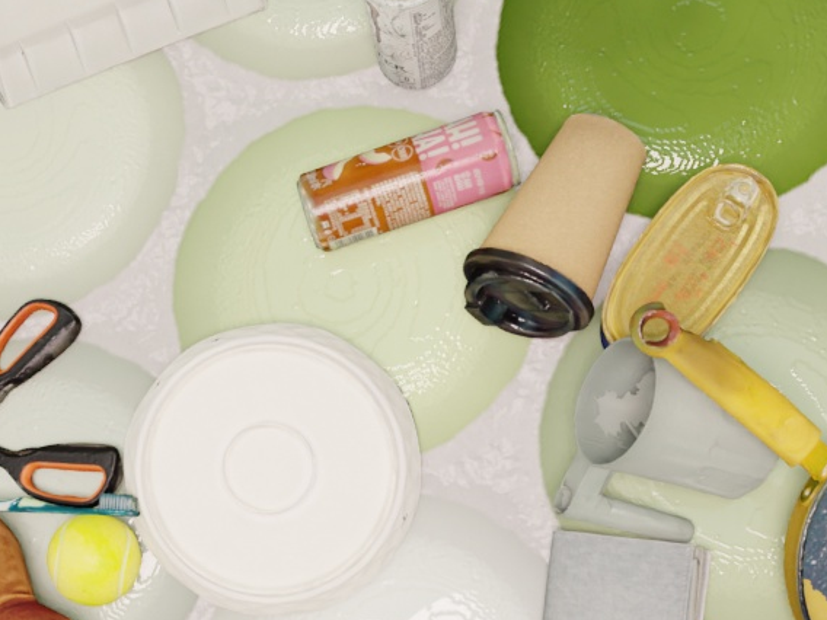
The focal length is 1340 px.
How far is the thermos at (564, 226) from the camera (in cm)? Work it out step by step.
Edge pixels: (587, 114), (512, 334)
True span across the view: about 15.5 cm
Apparent span = sqrt((587 - 512)^2 + (334 - 114)^2) = 232 px
Distance = focal length * true span / apparent span = 1340 * 15.5 / 232 = 89.5 cm
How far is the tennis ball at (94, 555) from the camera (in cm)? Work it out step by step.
Edge pixels: (46, 559), (142, 559)
True span across the view: about 6.7 cm
Apparent span = 142 - 46 = 96 px
Distance = focal length * true span / apparent span = 1340 * 6.7 / 96 = 93.5 cm
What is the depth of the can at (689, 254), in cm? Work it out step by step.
Edge pixels: (735, 164), (606, 344)
True span across the view: about 14.8 cm
Apparent span = sqrt((735 - 606)^2 + (344 - 164)^2) = 221 px
Distance = focal length * true span / apparent span = 1340 * 14.8 / 221 = 89.7 cm
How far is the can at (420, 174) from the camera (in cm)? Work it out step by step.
Edge pixels: (305, 216), (511, 145)
True span across the view: about 15.1 cm
Apparent span = sqrt((511 - 305)^2 + (216 - 145)^2) = 218 px
Distance = focal length * true span / apparent span = 1340 * 15.1 / 218 = 92.8 cm
